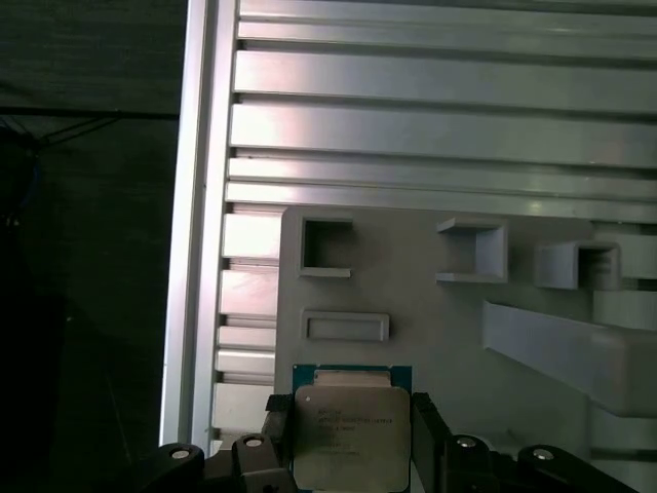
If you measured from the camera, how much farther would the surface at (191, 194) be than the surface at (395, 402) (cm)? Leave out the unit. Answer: 14.3
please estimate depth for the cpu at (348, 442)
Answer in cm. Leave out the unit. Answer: 14.7
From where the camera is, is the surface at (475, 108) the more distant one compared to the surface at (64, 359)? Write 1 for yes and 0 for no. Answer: 0
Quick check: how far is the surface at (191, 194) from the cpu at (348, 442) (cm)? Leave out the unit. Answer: 20.8
